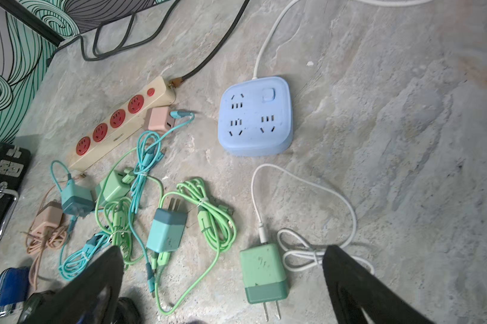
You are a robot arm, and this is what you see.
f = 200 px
Query: How far must the end effector travel sideways and vertically to aim directly at the blue socket block at [256, 114]?
Options: 0.05 metres right, 0.00 metres up | 0.05 metres left, 0.00 metres up
Result: 0.05 metres right, 0.00 metres up
Query: Point the gripper at the green adapter at [264, 272]: going by the camera picture, up or down?
Options: up | down
Result: down
Query: Relative to where the hand is now, is the green adapter at [264, 272] left or right?
Options: right | left
Result: right
Query: How much further along its pointing direction must the tool tip go to reach the level of the blue socket block at [256, 114]?
Options: 0.38 metres | 0.19 metres
Result: 0.19 metres
